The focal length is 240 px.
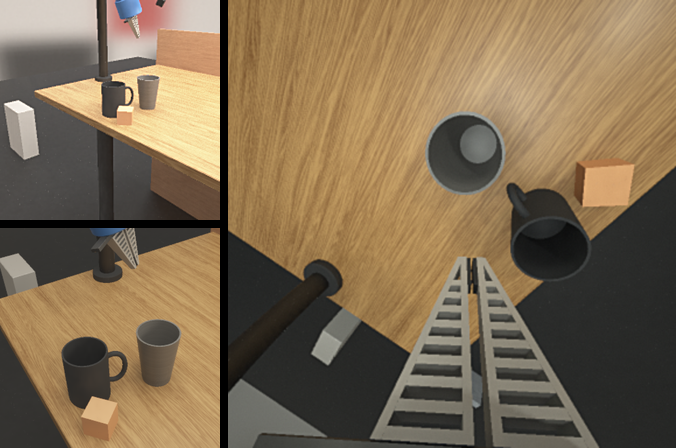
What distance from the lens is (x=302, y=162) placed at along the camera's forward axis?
1.401 ft

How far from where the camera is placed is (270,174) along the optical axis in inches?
17.91

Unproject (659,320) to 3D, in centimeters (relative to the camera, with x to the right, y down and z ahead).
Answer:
(118.8, 55.2, 142.1)

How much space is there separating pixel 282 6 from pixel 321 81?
0.10 metres

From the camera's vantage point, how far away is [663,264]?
1.29 meters

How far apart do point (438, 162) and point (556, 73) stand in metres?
0.18

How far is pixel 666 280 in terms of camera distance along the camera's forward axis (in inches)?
51.96

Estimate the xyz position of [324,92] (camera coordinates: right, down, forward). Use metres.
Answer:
(-0.202, -0.207, 0.366)

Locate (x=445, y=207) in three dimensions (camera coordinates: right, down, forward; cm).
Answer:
(-1.2, -2.9, 39.7)

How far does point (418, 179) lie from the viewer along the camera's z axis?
0.39 meters

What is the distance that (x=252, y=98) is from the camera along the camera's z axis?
397 mm

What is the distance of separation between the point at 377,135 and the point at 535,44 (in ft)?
0.80

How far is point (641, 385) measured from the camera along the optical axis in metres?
1.64

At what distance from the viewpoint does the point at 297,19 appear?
1.088ft

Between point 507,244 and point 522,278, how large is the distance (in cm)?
7.0

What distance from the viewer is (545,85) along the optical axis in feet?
0.98

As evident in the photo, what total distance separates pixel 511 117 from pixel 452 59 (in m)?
0.11
